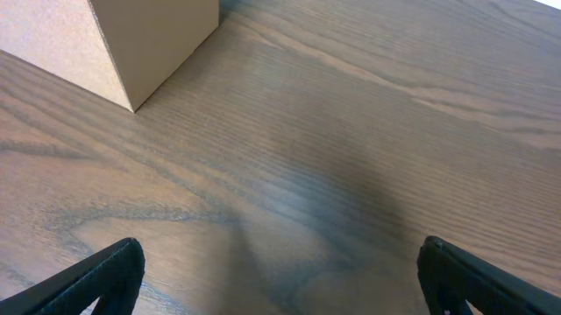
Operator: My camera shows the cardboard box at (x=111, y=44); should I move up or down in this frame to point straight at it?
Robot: Up
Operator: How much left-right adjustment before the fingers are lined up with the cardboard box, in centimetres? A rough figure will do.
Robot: Left by 10 centimeters
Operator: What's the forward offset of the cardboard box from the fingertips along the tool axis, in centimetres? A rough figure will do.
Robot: 11 centimeters
